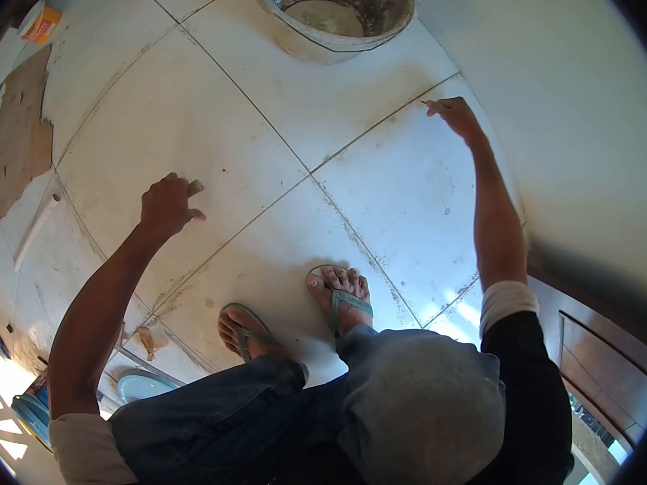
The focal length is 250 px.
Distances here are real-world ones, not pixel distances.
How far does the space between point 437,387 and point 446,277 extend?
21.64 inches

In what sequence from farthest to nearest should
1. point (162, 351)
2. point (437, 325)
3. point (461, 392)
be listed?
point (437, 325), point (162, 351), point (461, 392)

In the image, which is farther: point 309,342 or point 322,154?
point 309,342

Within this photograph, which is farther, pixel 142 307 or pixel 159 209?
pixel 142 307

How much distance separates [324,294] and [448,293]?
0.359m

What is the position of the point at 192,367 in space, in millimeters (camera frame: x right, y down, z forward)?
(-352, 343, 546)

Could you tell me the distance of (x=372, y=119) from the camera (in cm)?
46.2

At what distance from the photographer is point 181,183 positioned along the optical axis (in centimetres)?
37.2

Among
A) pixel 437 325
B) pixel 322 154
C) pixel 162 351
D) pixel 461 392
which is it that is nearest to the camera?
pixel 461 392

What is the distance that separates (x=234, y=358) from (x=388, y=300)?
16.33 inches

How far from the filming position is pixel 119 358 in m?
0.512

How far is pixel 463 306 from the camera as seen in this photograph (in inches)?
24.85

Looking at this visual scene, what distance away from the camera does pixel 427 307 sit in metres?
0.609

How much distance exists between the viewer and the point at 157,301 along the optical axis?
48.6 centimetres

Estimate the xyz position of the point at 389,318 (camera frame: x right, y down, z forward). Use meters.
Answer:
(0.166, 0.191, 0.593)

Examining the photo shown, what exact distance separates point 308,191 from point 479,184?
1.070ft

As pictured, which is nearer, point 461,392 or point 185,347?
point 461,392

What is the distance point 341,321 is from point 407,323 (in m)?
0.220

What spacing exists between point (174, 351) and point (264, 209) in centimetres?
45.1

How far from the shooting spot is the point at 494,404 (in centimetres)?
9.6

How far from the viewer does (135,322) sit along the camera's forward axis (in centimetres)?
49.0

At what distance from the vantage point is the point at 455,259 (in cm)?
58.5

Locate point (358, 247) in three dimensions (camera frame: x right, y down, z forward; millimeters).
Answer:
(74, 11, 529)
